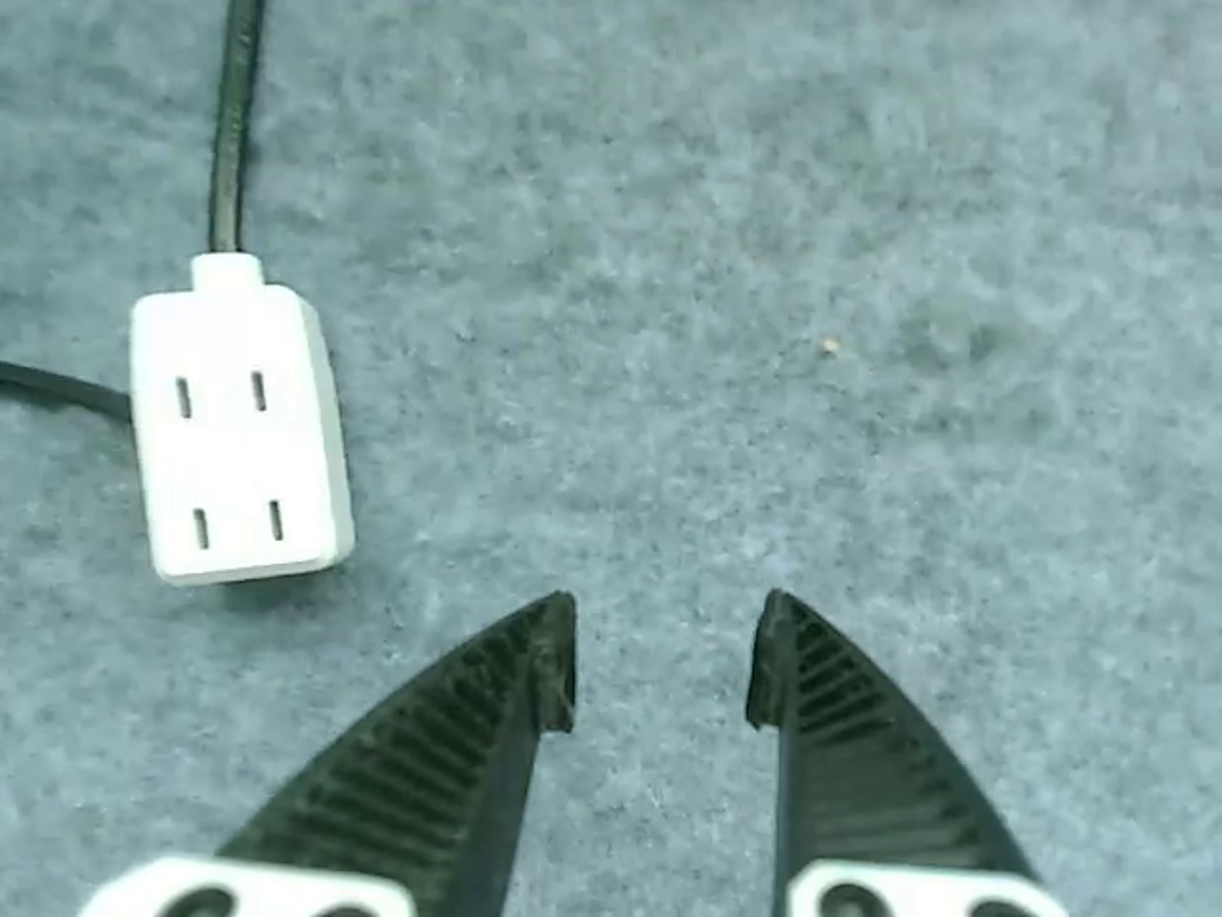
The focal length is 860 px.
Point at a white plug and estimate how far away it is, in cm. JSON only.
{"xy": [235, 409], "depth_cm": 14.2}
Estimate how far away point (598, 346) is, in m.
0.162
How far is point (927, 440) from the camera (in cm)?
16.3
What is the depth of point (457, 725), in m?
0.096
